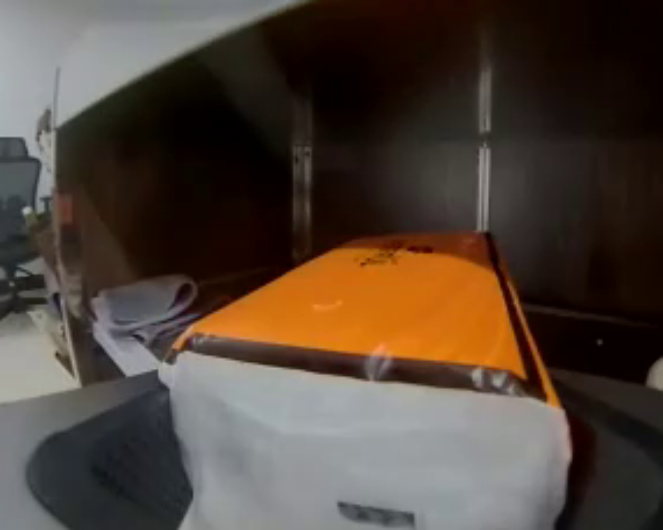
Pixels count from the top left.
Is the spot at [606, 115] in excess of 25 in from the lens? No
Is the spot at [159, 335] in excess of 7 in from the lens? Yes
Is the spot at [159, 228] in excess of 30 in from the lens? No
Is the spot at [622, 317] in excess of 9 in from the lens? Yes
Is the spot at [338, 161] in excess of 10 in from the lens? Yes
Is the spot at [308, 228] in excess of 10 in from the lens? Yes
